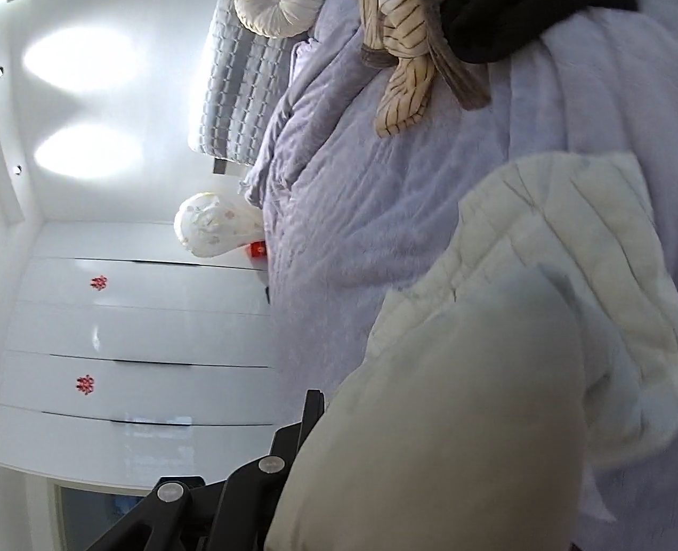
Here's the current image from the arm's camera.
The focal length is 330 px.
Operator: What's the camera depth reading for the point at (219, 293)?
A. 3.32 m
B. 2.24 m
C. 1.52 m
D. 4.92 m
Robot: B
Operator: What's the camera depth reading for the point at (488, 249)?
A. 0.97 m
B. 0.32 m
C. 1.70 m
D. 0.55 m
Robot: B
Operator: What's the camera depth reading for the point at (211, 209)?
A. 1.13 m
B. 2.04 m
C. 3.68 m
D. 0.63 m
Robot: B
